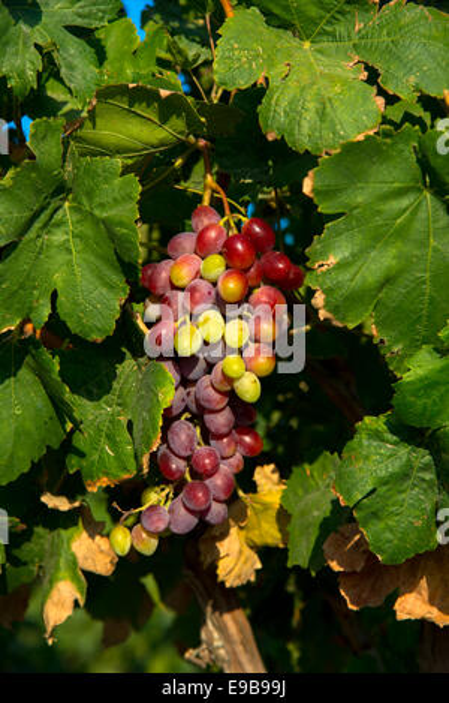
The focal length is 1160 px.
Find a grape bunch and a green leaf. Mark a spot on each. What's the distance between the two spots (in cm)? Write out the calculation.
Grape bunch: pixel (208, 364), depth ≈ 79.3 cm
Green leaf: pixel (389, 489), depth ≈ 73.8 cm
Gap across the image ≈ 14.0 cm
Depth gap = 79.3 - 73.8 = 5.5 cm
Distance = √(gap across the image² + depth gap²) = √(14.0² + 5.5²) = 15.0 cm
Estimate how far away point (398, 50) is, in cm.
75.7
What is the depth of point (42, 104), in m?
0.882
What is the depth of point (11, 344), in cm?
79.7
